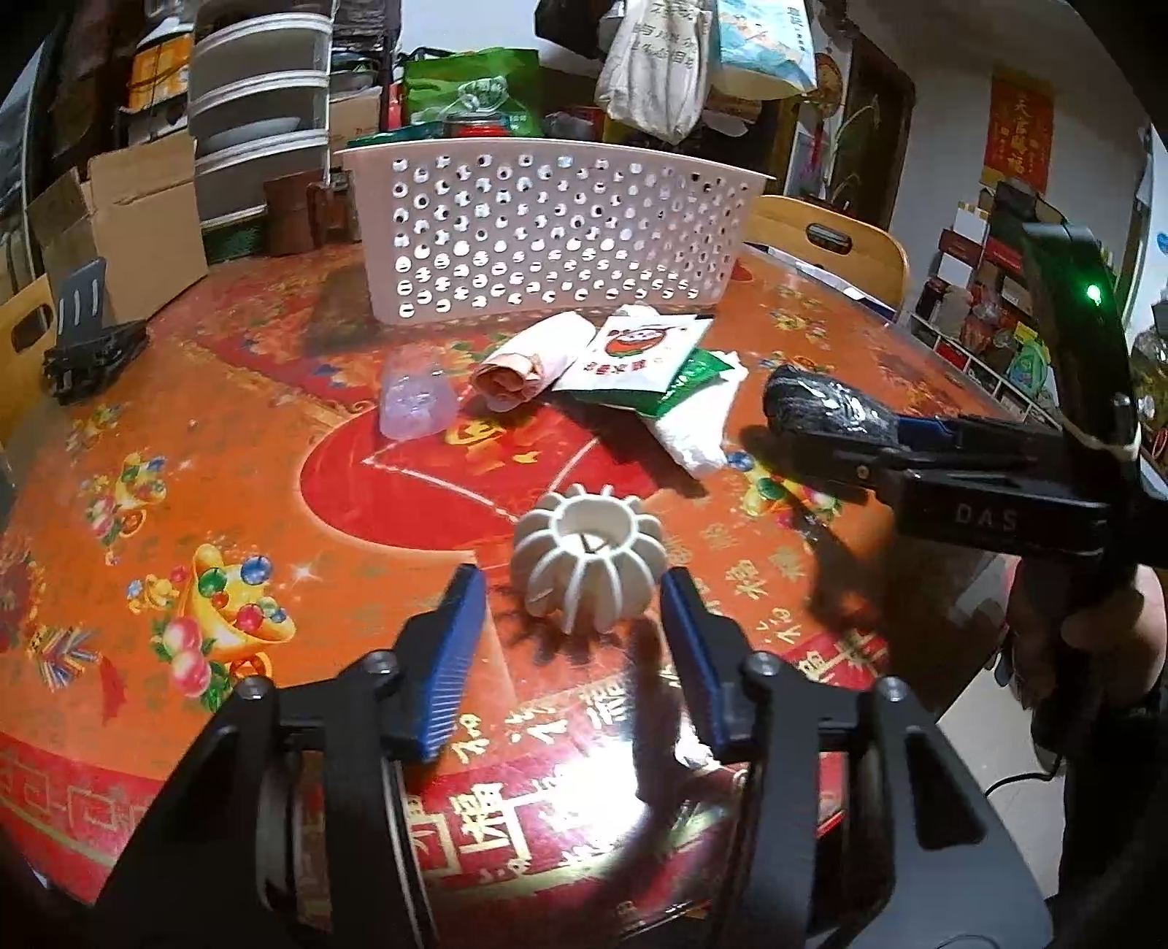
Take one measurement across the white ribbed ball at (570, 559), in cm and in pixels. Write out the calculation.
Real size ≈ 4.1 cm
Edges: (511, 559), (668, 559)
Size in pixels = 668 − 511 = 157 px
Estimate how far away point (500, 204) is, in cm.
21.7
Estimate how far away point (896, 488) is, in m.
0.118
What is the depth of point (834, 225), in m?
0.677
